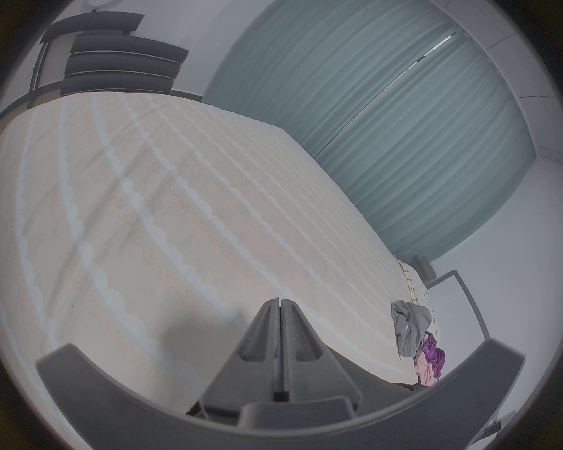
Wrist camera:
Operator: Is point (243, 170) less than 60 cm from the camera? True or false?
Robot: True
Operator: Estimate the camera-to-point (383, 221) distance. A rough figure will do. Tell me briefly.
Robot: That's 132 cm.
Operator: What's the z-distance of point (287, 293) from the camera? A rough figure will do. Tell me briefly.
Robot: Roughly 22 cm.
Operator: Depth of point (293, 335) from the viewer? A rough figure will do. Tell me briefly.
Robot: I'd say 6 cm.
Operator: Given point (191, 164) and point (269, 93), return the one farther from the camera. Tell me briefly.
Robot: Probably point (269, 93).
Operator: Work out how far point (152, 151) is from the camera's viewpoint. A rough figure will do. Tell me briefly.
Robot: Somewhere near 19 cm.
